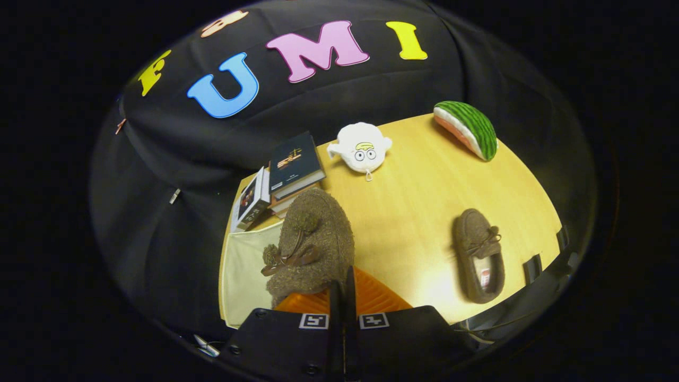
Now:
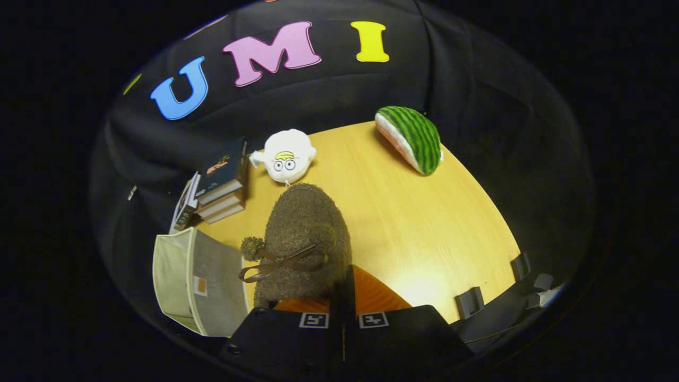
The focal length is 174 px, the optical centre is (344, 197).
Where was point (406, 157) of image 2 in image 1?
[470, 146]
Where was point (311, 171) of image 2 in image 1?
[386, 161]
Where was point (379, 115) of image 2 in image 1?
[439, 109]
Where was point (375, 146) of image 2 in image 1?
[437, 136]
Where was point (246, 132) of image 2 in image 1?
[309, 127]
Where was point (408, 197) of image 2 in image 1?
[478, 181]
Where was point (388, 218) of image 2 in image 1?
[466, 199]
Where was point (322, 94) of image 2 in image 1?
[376, 90]
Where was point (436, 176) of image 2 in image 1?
[495, 162]
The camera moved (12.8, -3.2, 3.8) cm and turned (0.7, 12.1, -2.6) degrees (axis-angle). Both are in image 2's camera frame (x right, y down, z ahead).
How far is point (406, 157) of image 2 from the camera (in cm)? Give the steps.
In image 1: (470, 146)
Lens distortion: too large to triangulate
Estimated depth ≈ 43.9 cm
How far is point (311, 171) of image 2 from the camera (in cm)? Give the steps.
In image 1: (386, 161)
Lens distortion: too large to triangulate
Estimated depth ≈ 51.8 cm
